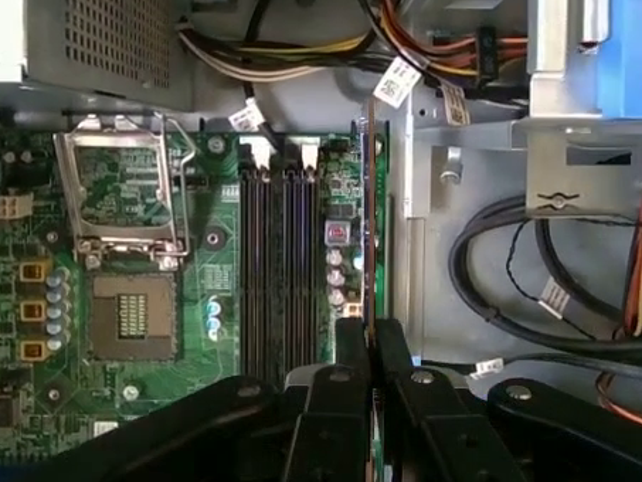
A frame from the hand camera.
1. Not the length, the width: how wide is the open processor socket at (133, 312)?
Probably around 3.9 cm.
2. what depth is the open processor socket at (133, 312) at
Somewhere near 26.1 cm.
